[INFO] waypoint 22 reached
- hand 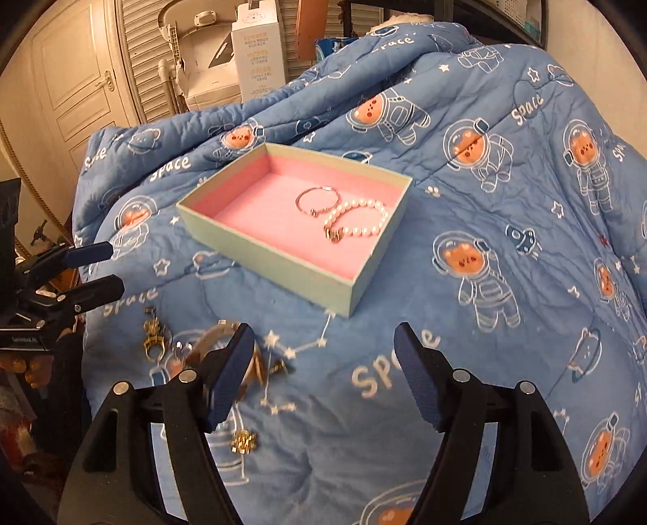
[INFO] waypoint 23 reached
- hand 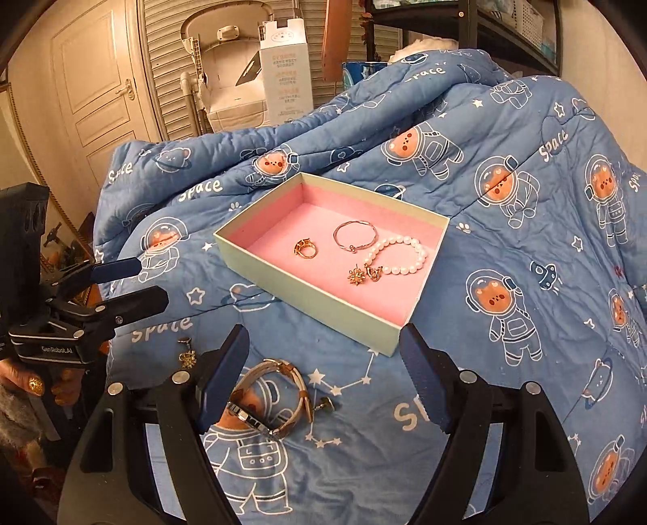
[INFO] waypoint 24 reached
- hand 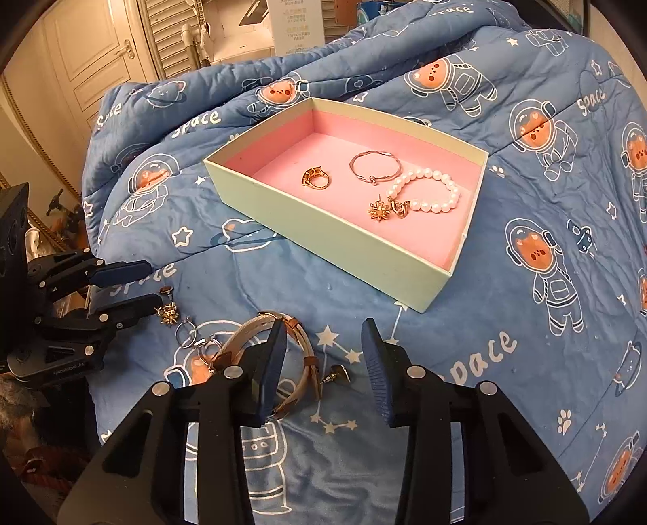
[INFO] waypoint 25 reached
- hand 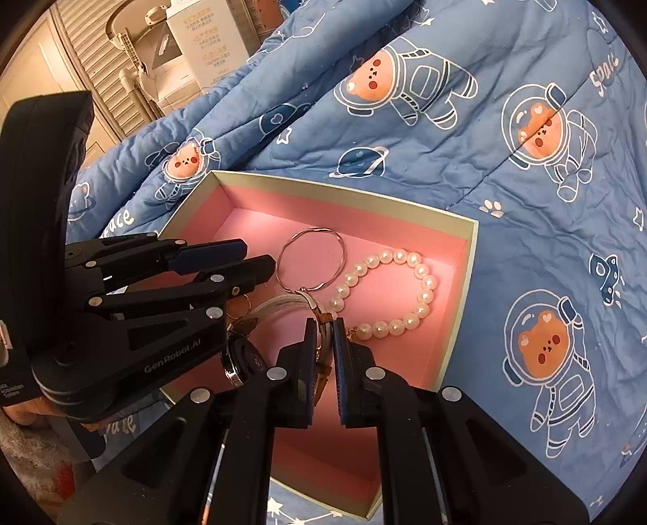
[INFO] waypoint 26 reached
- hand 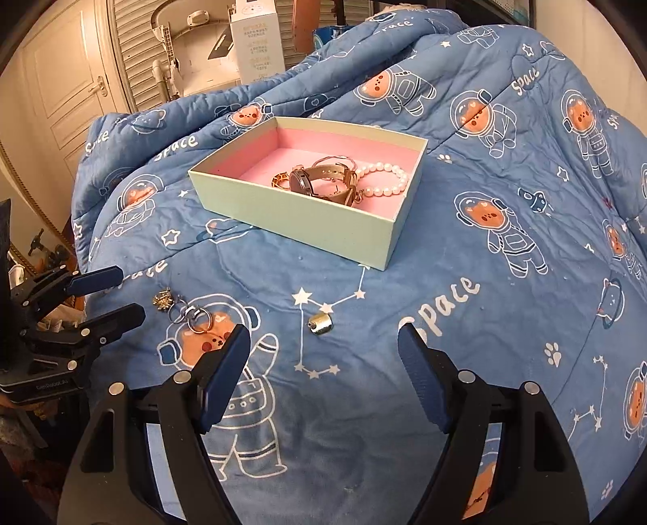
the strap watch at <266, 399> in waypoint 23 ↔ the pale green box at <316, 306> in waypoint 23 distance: 8.5 cm.
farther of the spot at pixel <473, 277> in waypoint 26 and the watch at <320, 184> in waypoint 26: The watch at <320, 184> in waypoint 26.
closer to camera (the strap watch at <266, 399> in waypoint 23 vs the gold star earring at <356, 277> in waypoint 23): The strap watch.
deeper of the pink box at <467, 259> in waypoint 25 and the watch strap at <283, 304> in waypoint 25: The watch strap.
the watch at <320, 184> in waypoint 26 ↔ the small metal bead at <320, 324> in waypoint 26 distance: 15.8 cm.
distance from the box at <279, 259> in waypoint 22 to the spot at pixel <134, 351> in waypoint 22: 16.0 cm.
